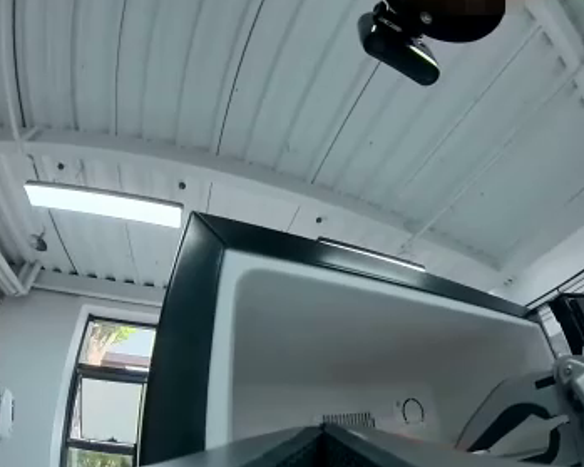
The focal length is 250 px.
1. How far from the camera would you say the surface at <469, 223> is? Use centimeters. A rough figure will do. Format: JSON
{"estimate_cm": 235}
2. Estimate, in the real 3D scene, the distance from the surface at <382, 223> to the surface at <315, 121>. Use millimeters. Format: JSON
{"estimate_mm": 970}
